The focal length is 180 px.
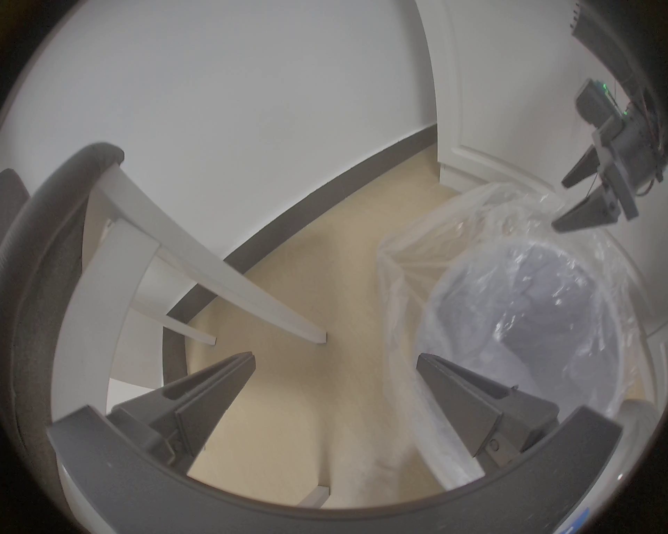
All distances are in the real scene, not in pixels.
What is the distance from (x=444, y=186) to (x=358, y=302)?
476 millimetres

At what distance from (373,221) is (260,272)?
396 millimetres

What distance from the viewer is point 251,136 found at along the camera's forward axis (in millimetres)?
359

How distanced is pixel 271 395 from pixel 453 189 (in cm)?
77.3

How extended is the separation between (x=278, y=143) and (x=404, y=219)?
40.6 cm

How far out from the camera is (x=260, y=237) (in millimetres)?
546

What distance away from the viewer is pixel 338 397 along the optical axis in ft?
1.00

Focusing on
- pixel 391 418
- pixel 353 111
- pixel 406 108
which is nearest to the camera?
pixel 391 418

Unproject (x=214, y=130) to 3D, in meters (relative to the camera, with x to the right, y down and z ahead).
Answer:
(-0.274, -0.316, 0.304)

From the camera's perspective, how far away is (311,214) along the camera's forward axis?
595mm

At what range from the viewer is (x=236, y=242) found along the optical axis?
516mm

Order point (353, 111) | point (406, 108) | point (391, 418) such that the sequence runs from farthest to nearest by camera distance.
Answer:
1. point (406, 108)
2. point (353, 111)
3. point (391, 418)

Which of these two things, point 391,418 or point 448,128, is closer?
point 391,418

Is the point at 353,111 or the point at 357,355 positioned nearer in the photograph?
the point at 357,355

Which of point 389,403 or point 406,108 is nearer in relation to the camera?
point 389,403

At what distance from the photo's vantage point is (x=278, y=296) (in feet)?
1.61

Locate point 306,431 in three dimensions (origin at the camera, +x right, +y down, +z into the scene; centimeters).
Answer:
(-5.5, 33.2, 28.1)

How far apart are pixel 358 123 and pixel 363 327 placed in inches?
23.12

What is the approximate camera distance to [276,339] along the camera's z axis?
42.1 centimetres

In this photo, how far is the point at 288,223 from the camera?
0.57 meters

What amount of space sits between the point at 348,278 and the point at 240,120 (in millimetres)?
471

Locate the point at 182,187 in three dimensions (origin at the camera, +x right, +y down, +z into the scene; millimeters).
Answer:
(-373, -197, 340)

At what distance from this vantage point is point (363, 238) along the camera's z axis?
502 millimetres
